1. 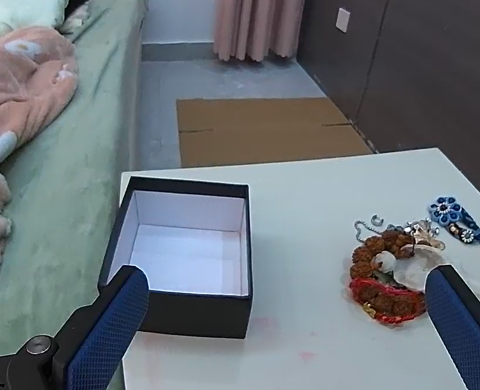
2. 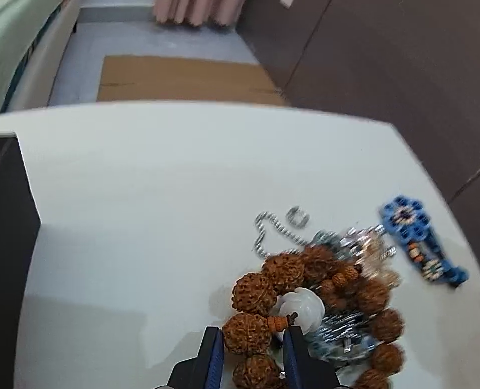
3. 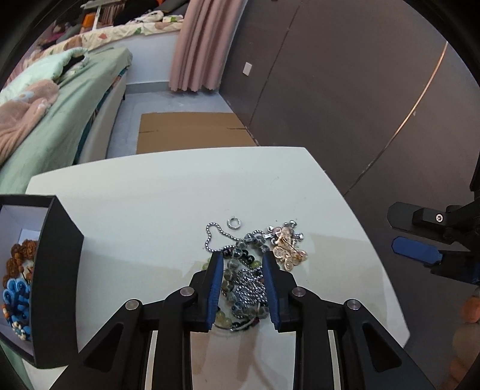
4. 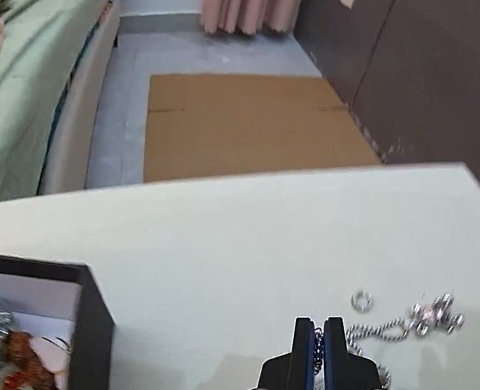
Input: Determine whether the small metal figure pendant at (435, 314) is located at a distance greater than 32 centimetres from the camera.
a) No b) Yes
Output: a
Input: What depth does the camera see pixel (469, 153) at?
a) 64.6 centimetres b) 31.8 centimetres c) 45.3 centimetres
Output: a
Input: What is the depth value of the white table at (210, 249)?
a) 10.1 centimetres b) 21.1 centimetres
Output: b
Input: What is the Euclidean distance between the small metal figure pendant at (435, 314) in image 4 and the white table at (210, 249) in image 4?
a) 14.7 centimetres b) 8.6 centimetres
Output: a
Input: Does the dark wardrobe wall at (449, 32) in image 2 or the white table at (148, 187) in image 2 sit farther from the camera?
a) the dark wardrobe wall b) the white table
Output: a
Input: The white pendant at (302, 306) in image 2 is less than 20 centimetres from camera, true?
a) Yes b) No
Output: a
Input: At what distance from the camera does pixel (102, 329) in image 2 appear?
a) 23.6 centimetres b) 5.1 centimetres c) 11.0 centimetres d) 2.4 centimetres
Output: c
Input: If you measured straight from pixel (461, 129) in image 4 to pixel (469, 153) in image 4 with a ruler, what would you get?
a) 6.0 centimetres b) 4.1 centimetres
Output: a
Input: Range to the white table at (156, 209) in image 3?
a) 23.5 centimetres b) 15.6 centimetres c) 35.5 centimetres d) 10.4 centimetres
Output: b
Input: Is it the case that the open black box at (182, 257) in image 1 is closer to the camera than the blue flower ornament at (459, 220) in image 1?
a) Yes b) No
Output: a
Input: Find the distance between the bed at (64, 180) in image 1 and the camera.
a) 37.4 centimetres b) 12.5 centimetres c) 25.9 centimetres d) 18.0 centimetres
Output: a
